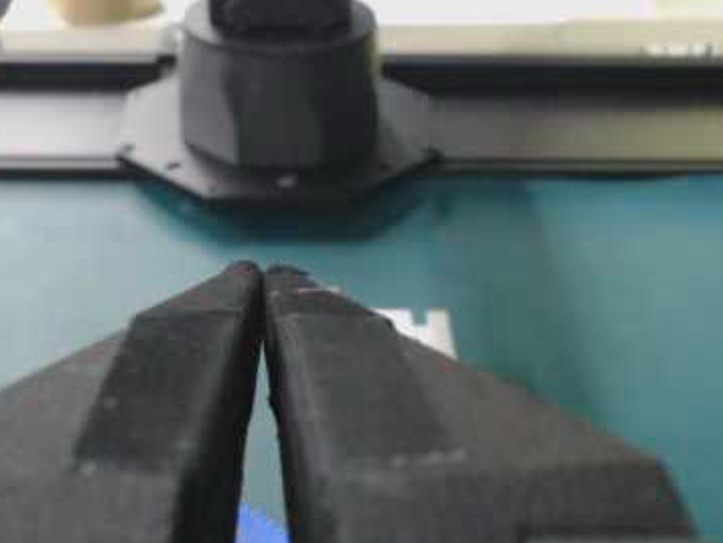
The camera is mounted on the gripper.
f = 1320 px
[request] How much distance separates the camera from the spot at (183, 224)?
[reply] Roughly 69.4 cm.
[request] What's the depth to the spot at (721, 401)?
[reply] Roughly 57.6 cm.
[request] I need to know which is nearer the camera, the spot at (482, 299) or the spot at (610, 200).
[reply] The spot at (482, 299).
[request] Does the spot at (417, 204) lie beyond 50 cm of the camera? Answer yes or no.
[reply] Yes.
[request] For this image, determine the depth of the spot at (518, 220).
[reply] Roughly 71.1 cm.
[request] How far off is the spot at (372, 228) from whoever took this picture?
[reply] Roughly 69.6 cm.
